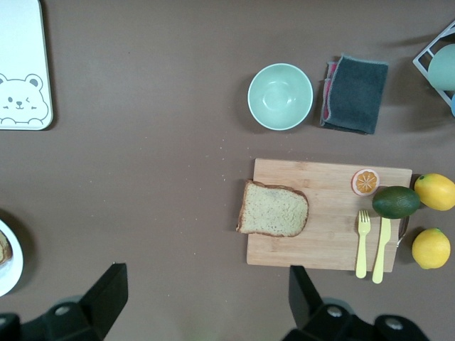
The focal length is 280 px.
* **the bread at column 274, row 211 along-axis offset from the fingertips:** 39.8 cm
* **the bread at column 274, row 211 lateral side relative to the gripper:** Right
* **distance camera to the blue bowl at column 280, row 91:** 53.2 cm
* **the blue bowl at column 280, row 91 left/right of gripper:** Right
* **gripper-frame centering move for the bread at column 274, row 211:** Right by 10.7 cm and down by 6.9 cm
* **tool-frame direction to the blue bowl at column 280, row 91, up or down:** Up
